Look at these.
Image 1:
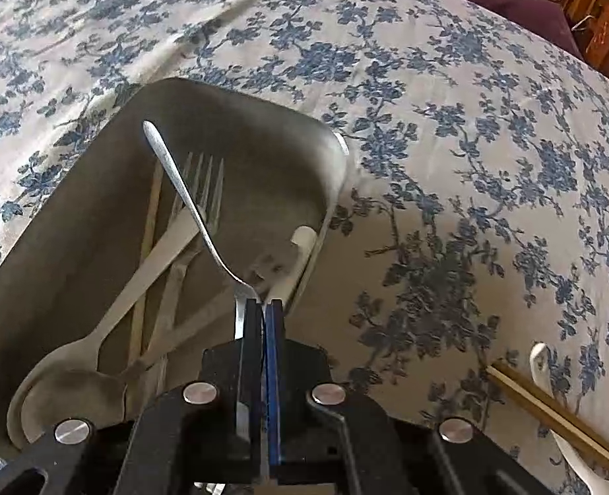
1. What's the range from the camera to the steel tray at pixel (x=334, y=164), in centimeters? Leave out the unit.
20.6
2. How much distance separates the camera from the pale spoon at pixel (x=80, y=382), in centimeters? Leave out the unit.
16.4
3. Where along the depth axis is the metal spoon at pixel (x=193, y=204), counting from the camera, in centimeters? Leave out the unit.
21.7
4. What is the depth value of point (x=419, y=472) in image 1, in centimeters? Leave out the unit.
6.9
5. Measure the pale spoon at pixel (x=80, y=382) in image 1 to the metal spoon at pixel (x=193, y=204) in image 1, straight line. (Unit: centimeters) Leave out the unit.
11.3
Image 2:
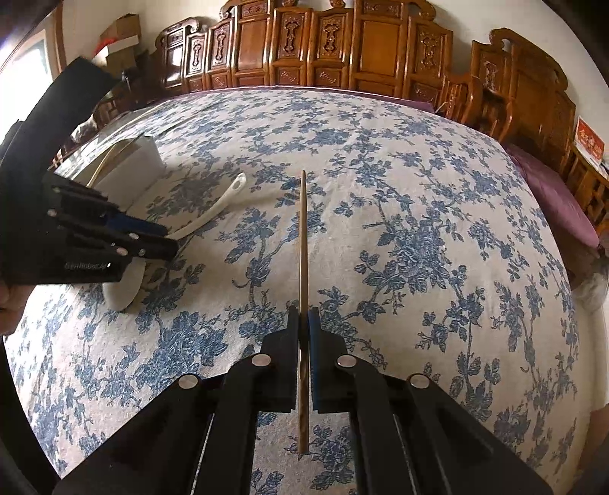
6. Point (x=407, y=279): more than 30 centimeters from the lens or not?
no
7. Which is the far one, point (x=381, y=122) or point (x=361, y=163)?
point (x=381, y=122)
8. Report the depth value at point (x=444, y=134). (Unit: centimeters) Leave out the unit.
33.7
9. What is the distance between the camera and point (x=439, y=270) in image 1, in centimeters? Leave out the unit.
24.0
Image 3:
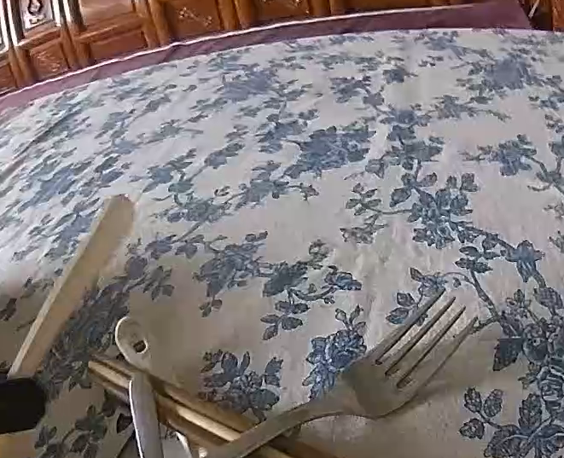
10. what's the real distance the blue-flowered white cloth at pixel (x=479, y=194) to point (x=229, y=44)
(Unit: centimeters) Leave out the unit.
91.9
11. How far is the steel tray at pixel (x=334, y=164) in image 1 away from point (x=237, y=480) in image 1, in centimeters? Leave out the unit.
16.5
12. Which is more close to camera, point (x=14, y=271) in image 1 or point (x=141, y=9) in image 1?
point (x=14, y=271) in image 1
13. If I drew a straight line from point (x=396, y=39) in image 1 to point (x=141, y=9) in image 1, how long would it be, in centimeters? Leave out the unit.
25.9
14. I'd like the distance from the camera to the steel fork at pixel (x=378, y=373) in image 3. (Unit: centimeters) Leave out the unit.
19.0
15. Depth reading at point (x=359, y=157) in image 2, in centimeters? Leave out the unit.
26.0
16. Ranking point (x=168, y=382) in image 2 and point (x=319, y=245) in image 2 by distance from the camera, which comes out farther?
point (x=319, y=245) in image 2
